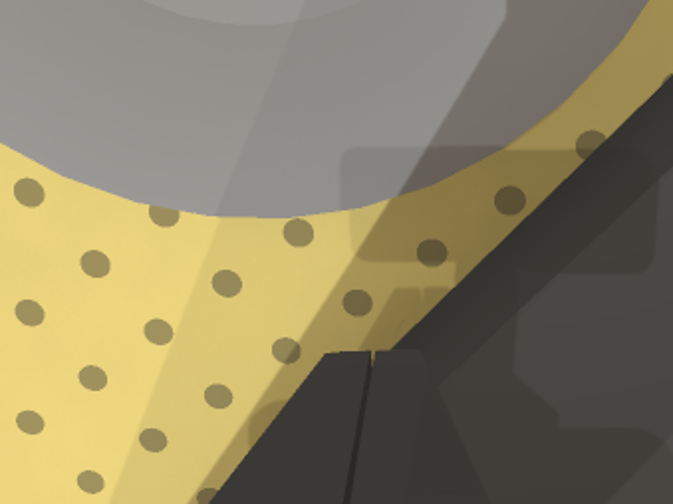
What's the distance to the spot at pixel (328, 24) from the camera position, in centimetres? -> Approx. 24 cm.
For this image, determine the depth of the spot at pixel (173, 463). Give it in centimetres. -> Approx. 31 cm.
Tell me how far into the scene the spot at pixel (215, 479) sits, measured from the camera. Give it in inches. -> Approx. 12 in.
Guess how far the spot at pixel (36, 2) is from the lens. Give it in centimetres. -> Approx. 24 cm.
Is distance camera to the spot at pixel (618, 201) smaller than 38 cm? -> Yep.
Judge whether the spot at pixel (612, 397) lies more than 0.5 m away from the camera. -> Nope.
